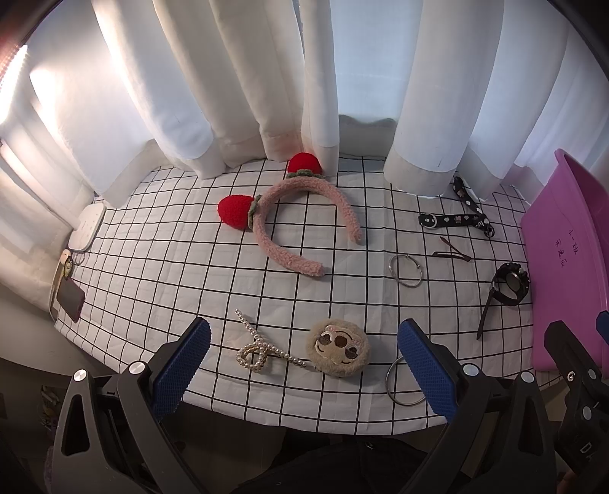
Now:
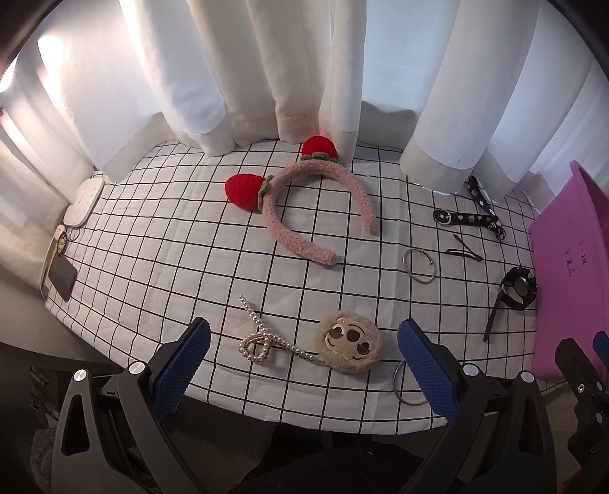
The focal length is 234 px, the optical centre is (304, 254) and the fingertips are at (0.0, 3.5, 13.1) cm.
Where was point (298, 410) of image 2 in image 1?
[295, 414]
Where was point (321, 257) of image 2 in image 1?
[309, 269]
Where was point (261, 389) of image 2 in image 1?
[260, 395]
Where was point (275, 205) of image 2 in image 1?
[264, 223]
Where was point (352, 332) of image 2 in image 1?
[340, 338]
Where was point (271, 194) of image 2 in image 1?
[259, 213]
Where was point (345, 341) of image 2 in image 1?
[333, 347]
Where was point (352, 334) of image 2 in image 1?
[340, 340]
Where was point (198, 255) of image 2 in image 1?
[197, 274]
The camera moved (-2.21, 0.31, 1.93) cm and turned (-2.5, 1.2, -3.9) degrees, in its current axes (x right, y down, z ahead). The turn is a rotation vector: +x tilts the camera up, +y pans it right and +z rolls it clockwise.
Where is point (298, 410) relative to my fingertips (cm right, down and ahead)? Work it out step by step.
Same point in image 1: (295, 414)
Lens distortion: too large to triangulate
Depth by eye ≈ 23.1 cm
Right of the camera ≈ -0.8 cm
Down from the camera ≈ 18.5 cm
Offset = (right, down, depth) − fingertips = (-0.8, 18.5, 23.1) − (0.0, 3.5, 13.1) = (-0.8, 15.0, 10.0) cm
Between the fingers? no
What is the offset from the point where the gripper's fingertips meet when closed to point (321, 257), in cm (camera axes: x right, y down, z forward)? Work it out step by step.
Same point in image 1: (309, 269)
Lens distortion: small
With the camera's turn undone = (309, 269) rotated by (2.5, -1.2, 3.9) degrees = (303, 259)
Parallax in x = 303 − 321 = -18 px
Pixels from centre = 303 − 304 = -1 px
Depth = (focal length × move right − pixels from centre × move ahead) ÷ parallax = (234 × (-2.21) − (-1) × 1.93) ÷ (-18) = (-517.14 − (-1.93)) ÷ (-18) = -515.21 ÷ (-18) = 28.6 cm
Right of the camera = (x − centre x) × depth ÷ focal length = (321 − 304) × 28.6 ÷ 234 = 2.1 cm
Down from the camera = (y − centre y) × depth ÷ focal length = (257 − 254) × 28.6 ÷ 234 = 0.4 cm
Offset = (right, down, depth) − fingertips = (2.1, 0.4, 28.6) − (0.0, 3.5, 13.1) = (2.1, -3.1, 15.5) cm
Between the fingers? no
